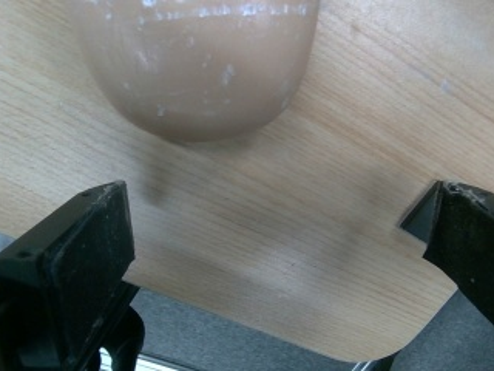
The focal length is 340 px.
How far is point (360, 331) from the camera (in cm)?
13.5
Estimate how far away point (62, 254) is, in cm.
6.0
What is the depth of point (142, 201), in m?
0.110
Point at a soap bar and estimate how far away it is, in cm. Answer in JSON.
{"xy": [198, 64], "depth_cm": 7.1}
